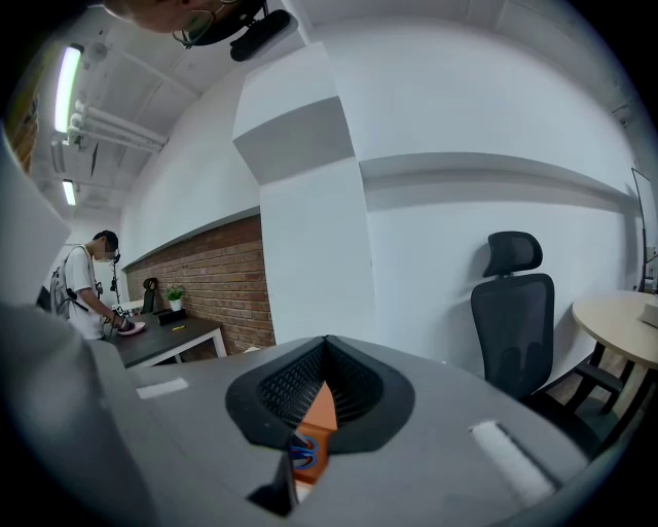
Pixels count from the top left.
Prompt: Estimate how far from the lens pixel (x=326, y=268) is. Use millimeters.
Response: 526 millimetres.

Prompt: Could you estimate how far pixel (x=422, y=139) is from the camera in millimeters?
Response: 426 millimetres.

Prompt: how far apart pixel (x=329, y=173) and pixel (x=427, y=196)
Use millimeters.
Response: 427 millimetres.

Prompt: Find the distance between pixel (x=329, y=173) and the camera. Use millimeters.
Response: 504 millimetres.

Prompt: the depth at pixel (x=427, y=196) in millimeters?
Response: 574 millimetres.

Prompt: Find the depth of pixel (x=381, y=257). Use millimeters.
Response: 646 millimetres.

